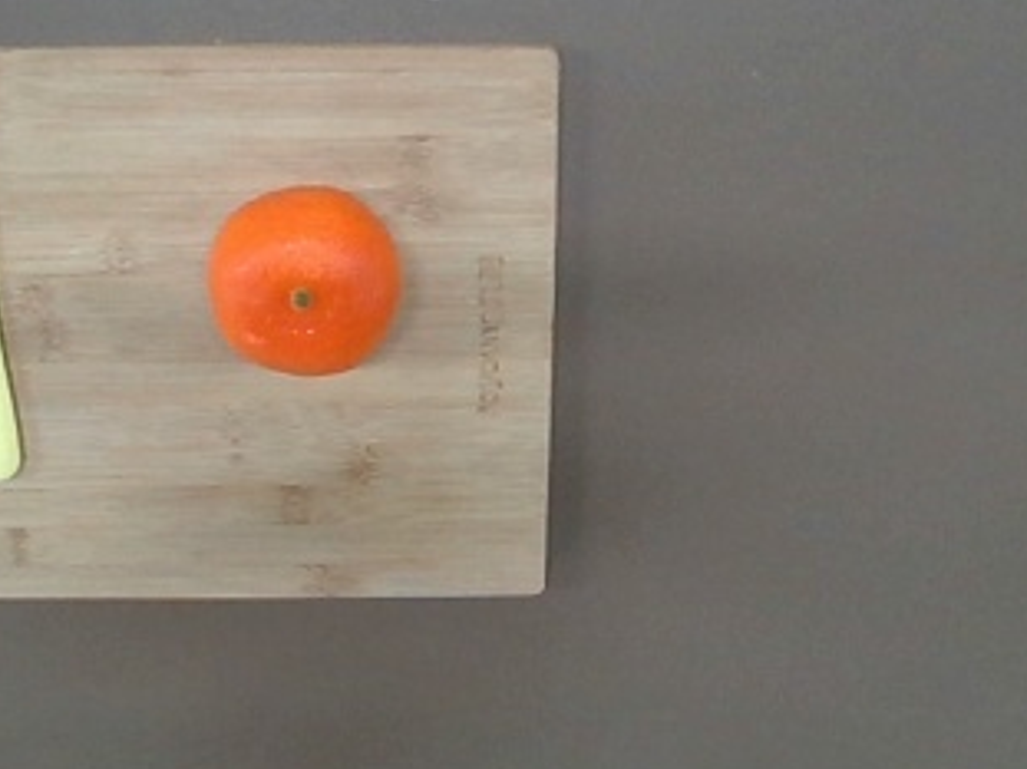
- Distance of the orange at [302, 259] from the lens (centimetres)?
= 47.2
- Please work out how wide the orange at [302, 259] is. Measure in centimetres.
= 7.2
